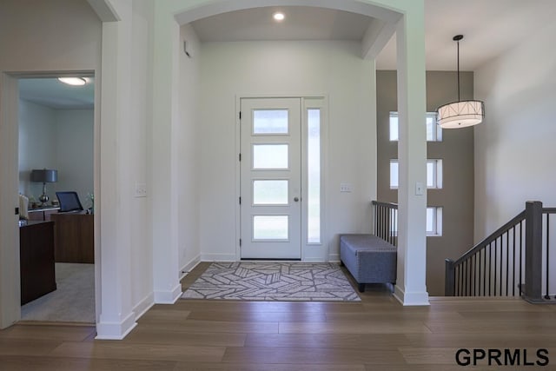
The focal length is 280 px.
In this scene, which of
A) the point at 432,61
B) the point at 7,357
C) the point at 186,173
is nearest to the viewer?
the point at 7,357

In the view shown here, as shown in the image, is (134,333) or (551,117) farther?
(551,117)

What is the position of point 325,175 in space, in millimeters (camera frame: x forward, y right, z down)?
(4039, 692, -152)

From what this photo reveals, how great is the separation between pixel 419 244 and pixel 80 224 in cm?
460

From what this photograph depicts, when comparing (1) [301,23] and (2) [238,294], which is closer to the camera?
(2) [238,294]

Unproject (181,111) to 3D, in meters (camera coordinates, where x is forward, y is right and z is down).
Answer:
(3.40, -1.19, -0.91)

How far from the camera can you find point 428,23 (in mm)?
3615

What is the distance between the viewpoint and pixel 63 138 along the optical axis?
6352 millimetres

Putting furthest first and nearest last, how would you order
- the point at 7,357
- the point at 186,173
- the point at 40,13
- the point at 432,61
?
the point at 432,61 > the point at 186,173 > the point at 40,13 > the point at 7,357

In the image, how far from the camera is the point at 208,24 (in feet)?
12.0

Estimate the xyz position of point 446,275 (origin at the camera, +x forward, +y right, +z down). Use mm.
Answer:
(3939, 2410, 1289)

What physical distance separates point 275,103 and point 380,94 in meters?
2.25

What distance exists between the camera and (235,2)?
103 inches

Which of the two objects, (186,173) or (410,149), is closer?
(410,149)

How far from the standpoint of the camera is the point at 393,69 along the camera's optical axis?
5.10 metres

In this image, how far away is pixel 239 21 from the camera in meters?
3.57

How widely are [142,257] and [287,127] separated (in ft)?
8.55

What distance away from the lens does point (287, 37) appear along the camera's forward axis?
3979mm

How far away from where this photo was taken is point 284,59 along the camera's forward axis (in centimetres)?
407

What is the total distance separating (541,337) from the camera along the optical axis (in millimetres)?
2039

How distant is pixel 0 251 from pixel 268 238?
2.84 metres

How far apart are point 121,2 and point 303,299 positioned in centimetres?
298

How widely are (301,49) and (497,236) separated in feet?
11.5
